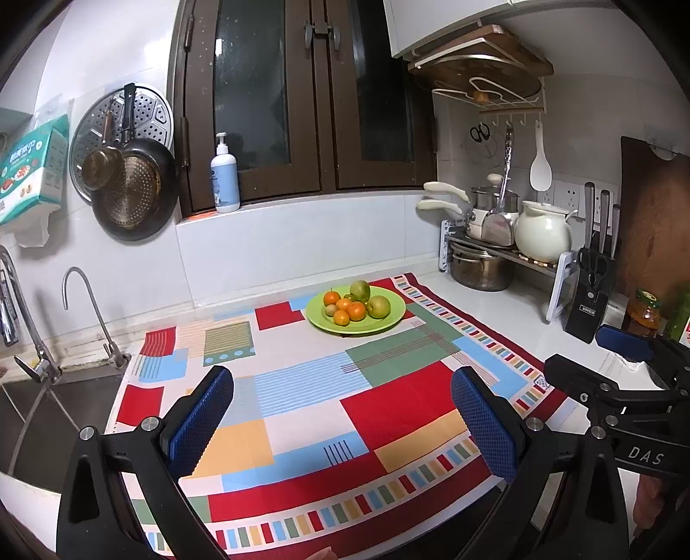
Which sits closer to the camera, the spot at x=177, y=234 or the colourful patterned cloth seen at x=388, y=405, in this frame?
colourful patterned cloth seen at x=388, y=405

What is the depth value of the soap bottle seen at x=225, y=177 (mm)? A rough figure will do.
502

In this picture, how far from the camera is the spot at x=387, y=368 (mm)? A rough figure will do.
420

Need depth of the spot at x=462, y=406 from the camera. Use mm. A rough figure will do.
94

How far from the camera would you say the green plate seen at x=390, y=321 is (mm)? A rough figure will do.
523

How much further away from here is the spot at x=120, y=336 than the spot at x=166, y=191 (mm)? A rough figure will do.
65

Does the camera see the spot at x=265, y=129 from a shorter distance than the spot at x=141, y=183?
no

